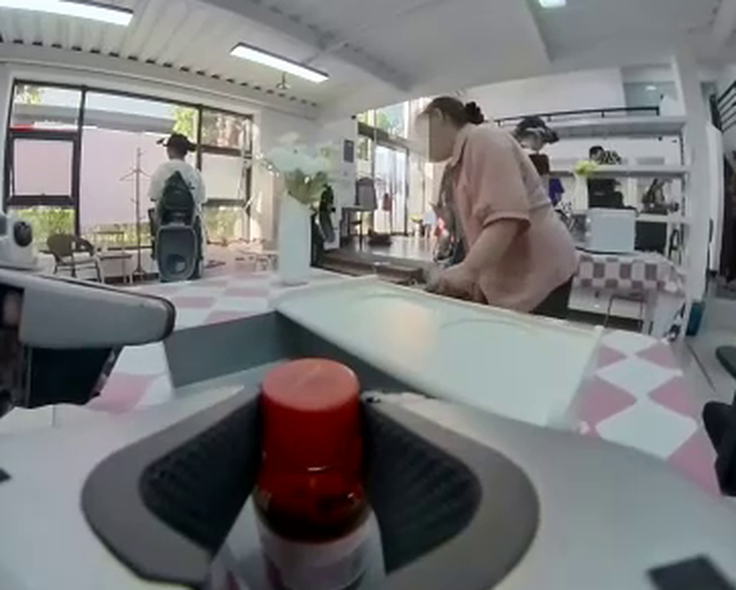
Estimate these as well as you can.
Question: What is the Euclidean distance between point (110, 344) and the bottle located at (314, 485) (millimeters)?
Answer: 117 millimeters

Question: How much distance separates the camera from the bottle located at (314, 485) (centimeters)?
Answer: 9.5 centimeters

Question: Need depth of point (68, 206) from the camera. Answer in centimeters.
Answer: 269.4 centimeters

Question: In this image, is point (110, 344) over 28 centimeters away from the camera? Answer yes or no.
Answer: No

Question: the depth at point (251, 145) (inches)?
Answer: 168.8 inches

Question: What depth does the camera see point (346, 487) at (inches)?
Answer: 3.9 inches

